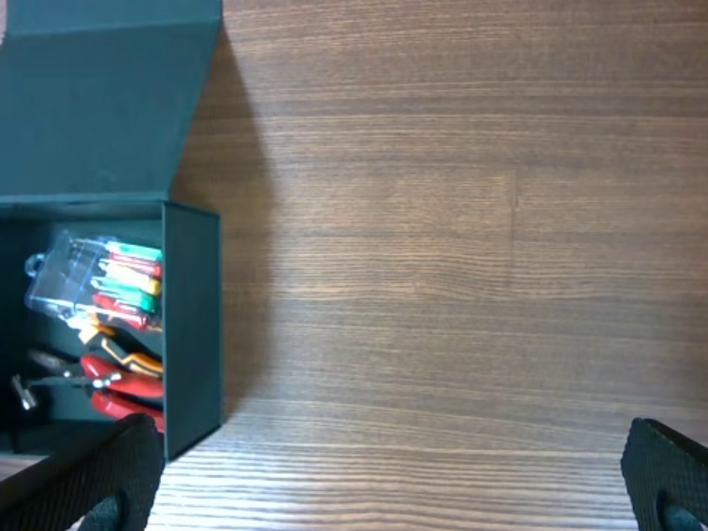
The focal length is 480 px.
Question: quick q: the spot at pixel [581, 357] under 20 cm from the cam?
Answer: No

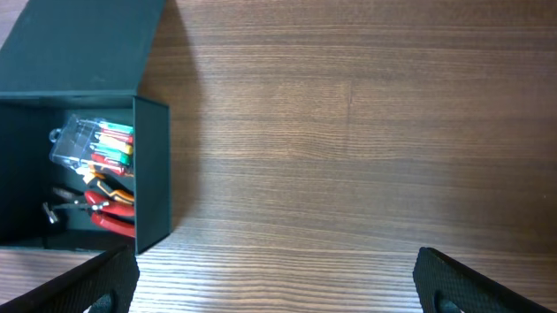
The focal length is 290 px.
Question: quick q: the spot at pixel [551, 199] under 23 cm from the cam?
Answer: No

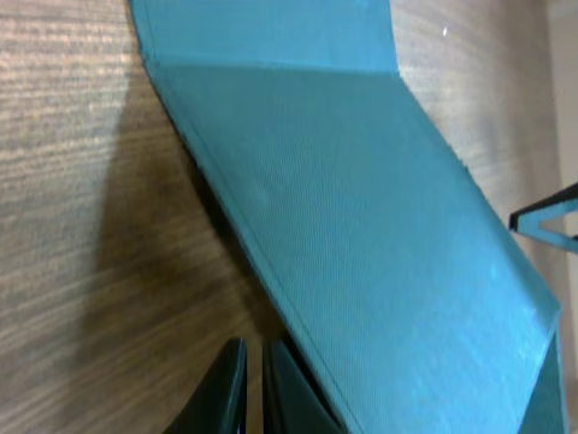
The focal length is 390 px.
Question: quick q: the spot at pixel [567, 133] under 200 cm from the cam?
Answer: Yes

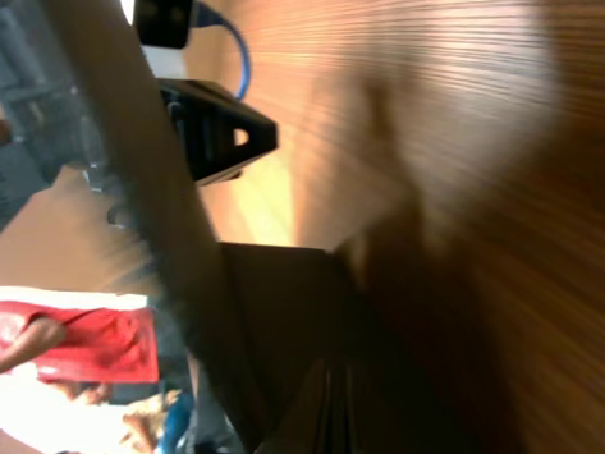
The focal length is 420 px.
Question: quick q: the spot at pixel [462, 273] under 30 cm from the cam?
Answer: Yes

